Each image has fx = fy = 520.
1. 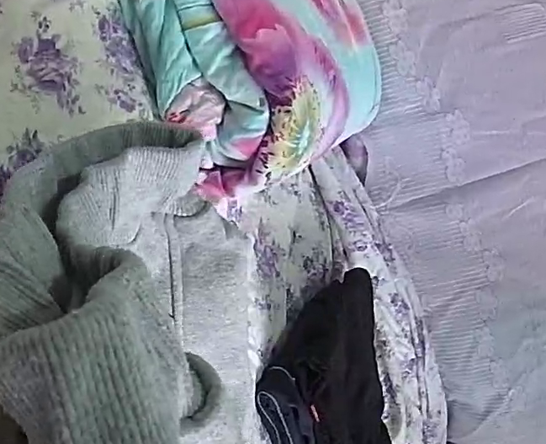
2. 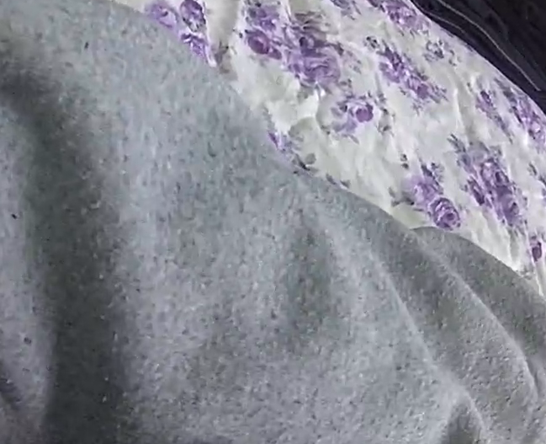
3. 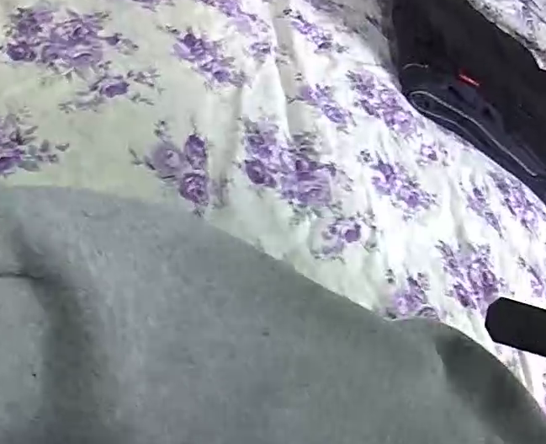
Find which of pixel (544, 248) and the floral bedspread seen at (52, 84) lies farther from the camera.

pixel (544, 248)

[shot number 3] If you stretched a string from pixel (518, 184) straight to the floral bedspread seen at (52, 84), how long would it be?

17.3 inches

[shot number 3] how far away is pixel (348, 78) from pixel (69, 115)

10.2 inches

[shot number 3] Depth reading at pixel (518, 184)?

19.5 inches

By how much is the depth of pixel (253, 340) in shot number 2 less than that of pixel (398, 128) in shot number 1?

25.5 inches

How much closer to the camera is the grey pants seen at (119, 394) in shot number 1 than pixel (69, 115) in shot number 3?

5.8 inches

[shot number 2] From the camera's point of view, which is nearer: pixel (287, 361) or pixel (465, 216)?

pixel (287, 361)

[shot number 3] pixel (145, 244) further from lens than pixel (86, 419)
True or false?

true

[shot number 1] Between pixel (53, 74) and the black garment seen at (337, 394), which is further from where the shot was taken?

the black garment seen at (337, 394)

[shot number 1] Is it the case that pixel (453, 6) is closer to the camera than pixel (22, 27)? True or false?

false

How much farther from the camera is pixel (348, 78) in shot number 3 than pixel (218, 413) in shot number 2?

12.3 inches

